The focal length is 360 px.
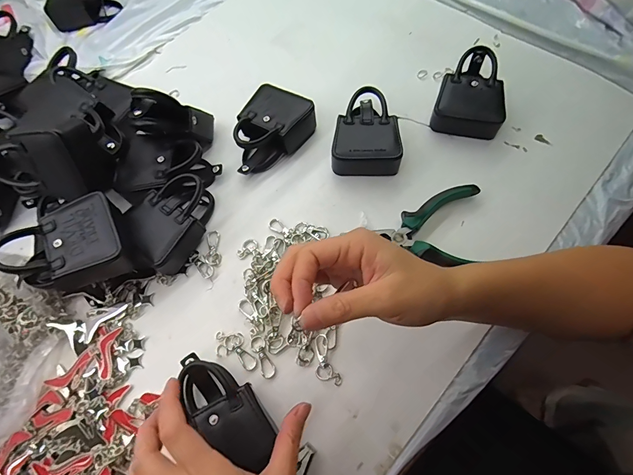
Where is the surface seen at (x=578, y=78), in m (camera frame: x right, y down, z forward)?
(0.345, -0.210, 0.469)

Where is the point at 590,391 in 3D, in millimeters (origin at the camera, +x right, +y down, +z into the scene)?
(604, 339, 785)

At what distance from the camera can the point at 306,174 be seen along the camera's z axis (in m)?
0.42

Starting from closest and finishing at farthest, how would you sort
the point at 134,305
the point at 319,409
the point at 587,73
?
the point at 319,409 < the point at 134,305 < the point at 587,73

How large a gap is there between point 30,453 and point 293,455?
0.786 ft

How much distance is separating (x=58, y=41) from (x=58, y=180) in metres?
0.32

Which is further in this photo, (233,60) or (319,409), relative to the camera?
(233,60)

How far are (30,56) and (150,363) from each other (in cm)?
48.5

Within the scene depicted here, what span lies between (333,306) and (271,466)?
121mm

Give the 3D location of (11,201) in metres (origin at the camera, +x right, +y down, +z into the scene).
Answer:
(-0.344, -0.041, 0.401)

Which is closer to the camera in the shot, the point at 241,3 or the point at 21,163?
the point at 21,163

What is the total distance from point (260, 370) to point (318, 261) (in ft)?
0.49

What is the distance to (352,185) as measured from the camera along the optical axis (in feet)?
1.34

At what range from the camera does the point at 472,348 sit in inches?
13.02

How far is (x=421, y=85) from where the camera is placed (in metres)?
0.47

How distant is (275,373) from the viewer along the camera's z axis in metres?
0.33

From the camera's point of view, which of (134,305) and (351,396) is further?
(134,305)

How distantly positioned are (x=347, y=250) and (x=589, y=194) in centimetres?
31.6

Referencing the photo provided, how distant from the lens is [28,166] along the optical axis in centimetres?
34.2

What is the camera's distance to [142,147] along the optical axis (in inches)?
15.92

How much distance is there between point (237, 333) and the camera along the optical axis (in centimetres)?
34.2

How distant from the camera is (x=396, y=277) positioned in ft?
0.76

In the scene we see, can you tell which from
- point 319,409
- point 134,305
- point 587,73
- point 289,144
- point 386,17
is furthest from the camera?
point 386,17
